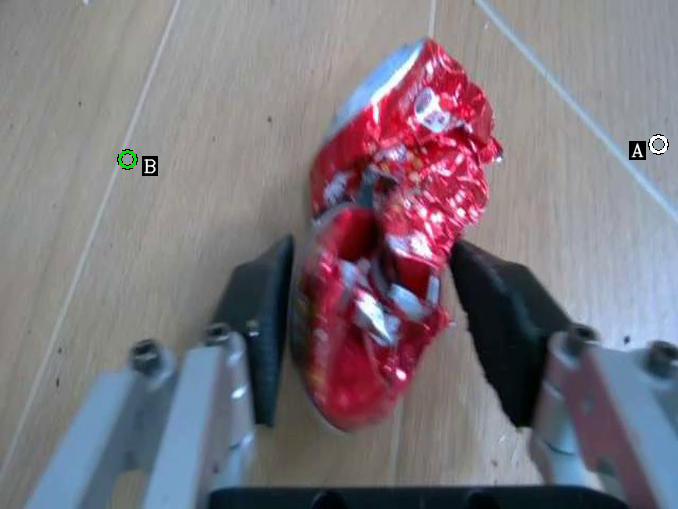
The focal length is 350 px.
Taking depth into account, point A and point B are 271 millimetres apart.
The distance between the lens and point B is 174 millimetres.
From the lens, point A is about 173 millimetres away.
